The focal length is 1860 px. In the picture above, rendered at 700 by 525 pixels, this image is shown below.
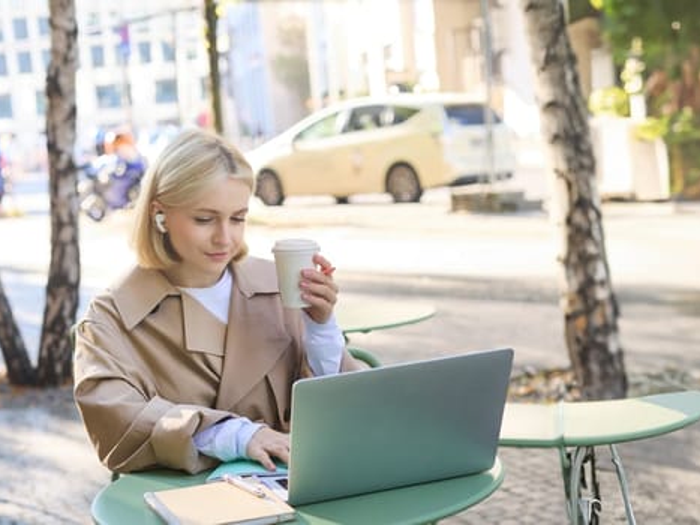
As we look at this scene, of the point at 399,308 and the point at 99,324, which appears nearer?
the point at 99,324

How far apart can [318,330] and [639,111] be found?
23080 mm

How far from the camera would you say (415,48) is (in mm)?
49657

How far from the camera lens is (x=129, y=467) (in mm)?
3329

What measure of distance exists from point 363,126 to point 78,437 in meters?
17.2

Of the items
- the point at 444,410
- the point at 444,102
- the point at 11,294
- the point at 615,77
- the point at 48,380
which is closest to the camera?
the point at 444,410

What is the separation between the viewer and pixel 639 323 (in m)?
10.3

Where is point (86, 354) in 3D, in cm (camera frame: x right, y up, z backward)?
(-48, -17, -343)

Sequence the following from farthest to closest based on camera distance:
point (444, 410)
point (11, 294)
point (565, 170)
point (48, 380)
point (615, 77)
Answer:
point (615, 77) → point (11, 294) → point (48, 380) → point (565, 170) → point (444, 410)

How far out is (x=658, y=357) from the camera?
29.3 ft

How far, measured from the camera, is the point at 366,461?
9.92 feet

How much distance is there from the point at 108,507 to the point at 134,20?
115 feet

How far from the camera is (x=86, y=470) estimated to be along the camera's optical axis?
7.09 m

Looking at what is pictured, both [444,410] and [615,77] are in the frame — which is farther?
[615,77]

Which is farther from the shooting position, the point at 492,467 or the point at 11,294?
the point at 11,294

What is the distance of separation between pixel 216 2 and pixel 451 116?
5491 millimetres

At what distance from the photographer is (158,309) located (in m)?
3.52

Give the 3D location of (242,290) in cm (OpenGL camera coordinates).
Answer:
(-20, -5, -354)

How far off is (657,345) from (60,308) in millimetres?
2972

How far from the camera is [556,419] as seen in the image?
13.3 ft

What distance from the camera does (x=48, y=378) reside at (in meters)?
9.26

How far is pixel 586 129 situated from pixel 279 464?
4541 mm

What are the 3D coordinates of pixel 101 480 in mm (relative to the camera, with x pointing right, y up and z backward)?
(-905, -794, -6812)
